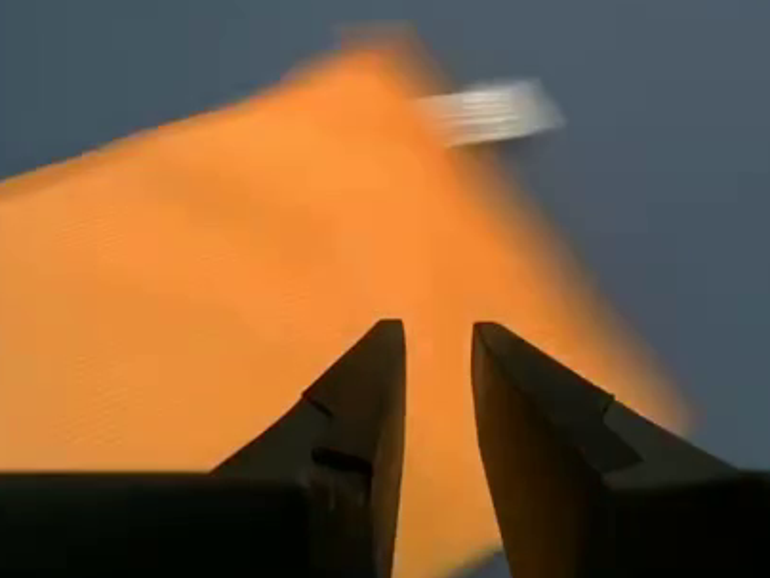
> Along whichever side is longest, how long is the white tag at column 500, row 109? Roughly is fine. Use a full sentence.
At full length, the white tag at column 500, row 109 measures close to 4 cm.
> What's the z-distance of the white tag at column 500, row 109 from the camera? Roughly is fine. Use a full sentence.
From the lens, the white tag at column 500, row 109 is about 22 cm away.
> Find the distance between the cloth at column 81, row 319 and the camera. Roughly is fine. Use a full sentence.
The range from the camera to the cloth at column 81, row 319 is 18 cm.
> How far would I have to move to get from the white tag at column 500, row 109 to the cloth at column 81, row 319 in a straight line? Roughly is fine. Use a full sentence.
Measured point to point, the white tag at column 500, row 109 and the cloth at column 81, row 319 are 16 cm apart.
